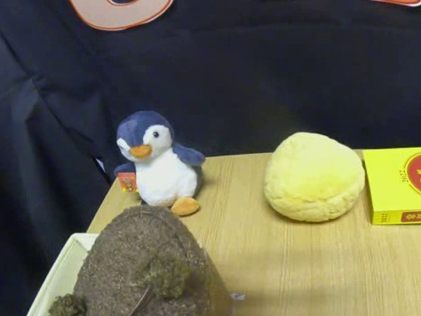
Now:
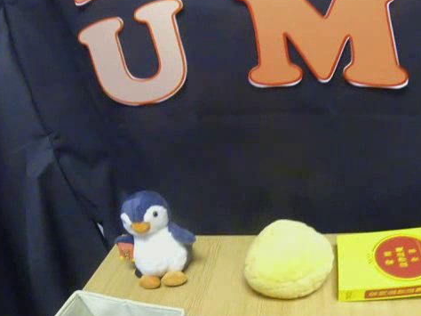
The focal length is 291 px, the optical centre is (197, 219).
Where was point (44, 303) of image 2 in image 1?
[52, 254]
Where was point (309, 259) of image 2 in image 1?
[338, 174]
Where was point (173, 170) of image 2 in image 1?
[171, 93]
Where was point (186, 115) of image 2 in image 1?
[180, 33]
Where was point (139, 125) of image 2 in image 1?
[127, 50]
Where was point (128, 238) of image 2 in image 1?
[129, 166]
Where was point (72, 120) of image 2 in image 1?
[54, 57]
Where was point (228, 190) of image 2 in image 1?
[235, 109]
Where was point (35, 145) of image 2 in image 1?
[17, 89]
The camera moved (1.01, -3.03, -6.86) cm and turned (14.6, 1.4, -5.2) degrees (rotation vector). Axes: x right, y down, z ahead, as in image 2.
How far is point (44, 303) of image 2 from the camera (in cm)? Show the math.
In image 1: (52, 254)
Lens distortion: too large to triangulate
Depth by eye ≈ 90.6 cm
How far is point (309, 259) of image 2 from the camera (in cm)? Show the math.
In image 1: (338, 174)
Lens distortion: too large to triangulate
Depth by eye ≈ 46.5 cm
